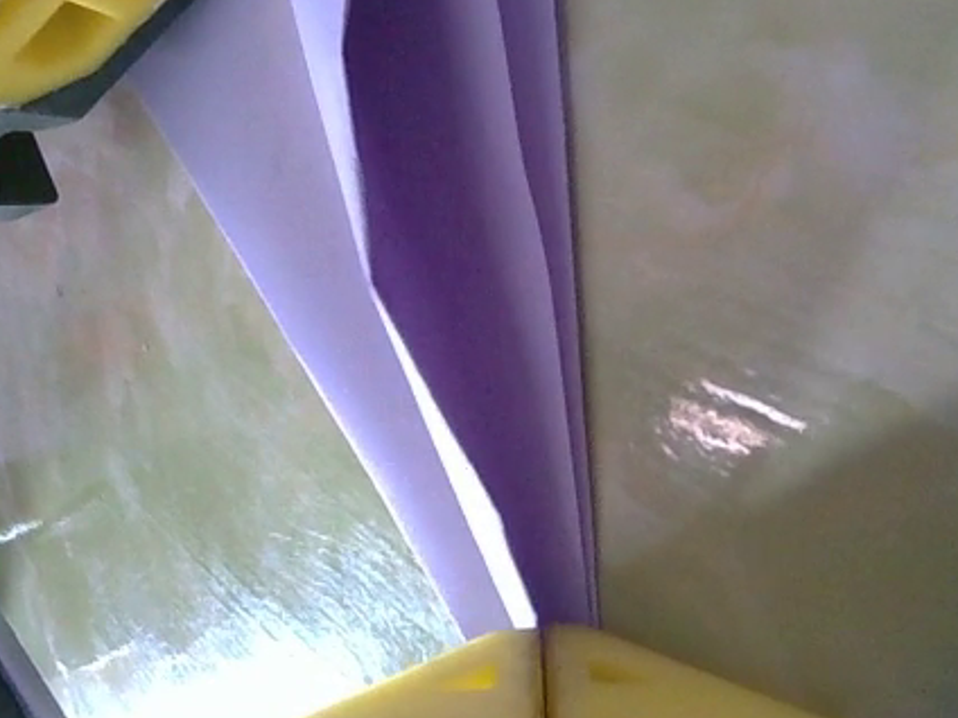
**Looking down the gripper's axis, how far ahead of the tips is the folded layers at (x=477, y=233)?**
about 18 millimeters

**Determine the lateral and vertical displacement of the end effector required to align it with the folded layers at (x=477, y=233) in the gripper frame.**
7 millimeters left; 42 millimeters up

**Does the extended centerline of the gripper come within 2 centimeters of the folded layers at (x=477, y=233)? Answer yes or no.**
no

